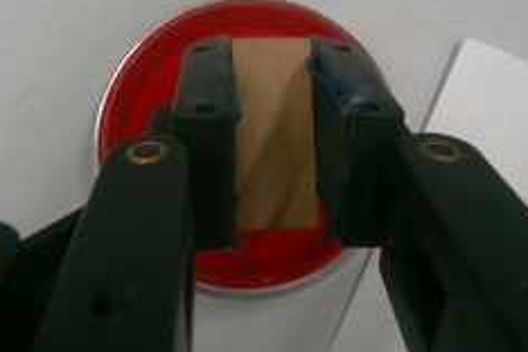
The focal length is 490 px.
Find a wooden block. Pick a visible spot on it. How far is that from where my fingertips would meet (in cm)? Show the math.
Where the fingertips would meet: at (263, 89), depth: about 10.8 cm
Wooden block: at (276, 188), depth: about 9.8 cm
Ahead = object depth - fingertip depth = 9.8 - 10.8 = -1.0 cm
Right of the fingertips: about 0.2 cm
Down from the fingertips: about 2.0 cm
Total distance = sqrt(ahead^2 + right^2 + down^2) = sqrt((-1.0)^2 + 0.2^2 + 2.0^2) = 2.2 cm
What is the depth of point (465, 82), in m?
0.14
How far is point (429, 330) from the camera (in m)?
0.07
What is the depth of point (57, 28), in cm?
15.2
